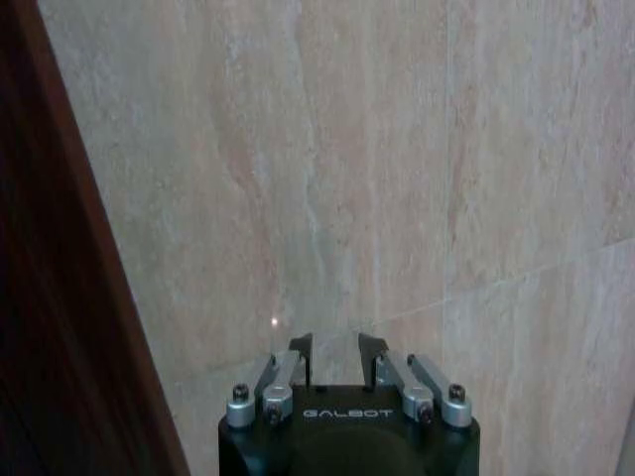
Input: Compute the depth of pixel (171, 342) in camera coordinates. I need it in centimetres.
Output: 27.3 cm.
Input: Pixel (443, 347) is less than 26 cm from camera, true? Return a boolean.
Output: False
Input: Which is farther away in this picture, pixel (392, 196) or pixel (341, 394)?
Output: Pixel (392, 196).
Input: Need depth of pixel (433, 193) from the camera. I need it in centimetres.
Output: 28.2 cm.
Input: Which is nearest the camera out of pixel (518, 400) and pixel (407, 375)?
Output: Pixel (407, 375).
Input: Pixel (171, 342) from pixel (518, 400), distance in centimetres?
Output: 38.1 cm.
